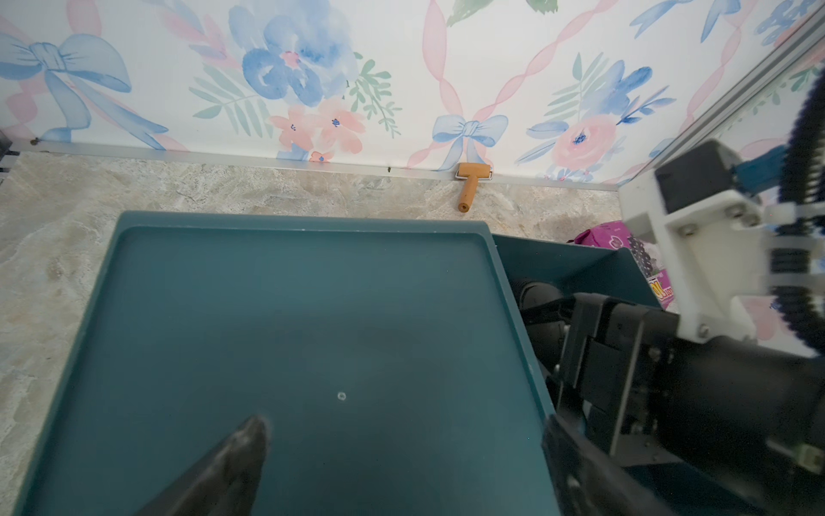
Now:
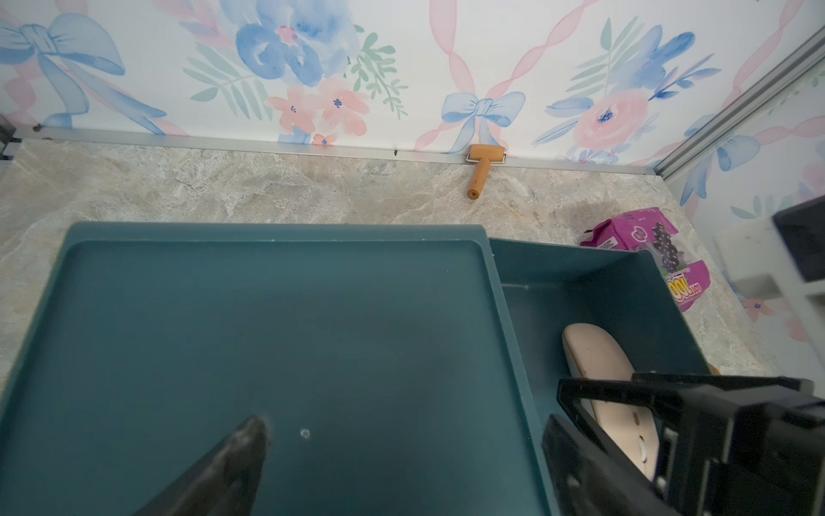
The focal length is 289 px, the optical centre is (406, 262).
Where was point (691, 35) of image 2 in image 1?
[649, 69]
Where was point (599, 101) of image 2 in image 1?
[573, 125]
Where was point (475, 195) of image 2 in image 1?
[465, 208]
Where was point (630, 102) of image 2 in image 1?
[600, 126]
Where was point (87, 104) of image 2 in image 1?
[88, 119]
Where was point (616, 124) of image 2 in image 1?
[589, 146]
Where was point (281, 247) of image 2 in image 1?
[310, 236]
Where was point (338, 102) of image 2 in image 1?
[336, 122]
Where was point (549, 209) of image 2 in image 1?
[533, 222]
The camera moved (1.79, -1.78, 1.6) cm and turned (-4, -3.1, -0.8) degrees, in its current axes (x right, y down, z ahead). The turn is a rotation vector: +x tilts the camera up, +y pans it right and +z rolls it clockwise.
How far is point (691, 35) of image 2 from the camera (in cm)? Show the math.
In image 1: (649, 69)
Lens distortion: small, but non-square pixels can throw off triangulation
Depth by eye ~ 43.9 cm
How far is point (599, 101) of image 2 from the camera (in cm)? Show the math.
In image 1: (573, 125)
Lens distortion: small, but non-square pixels can throw off triangulation
Depth by eye ~ 51.1 cm
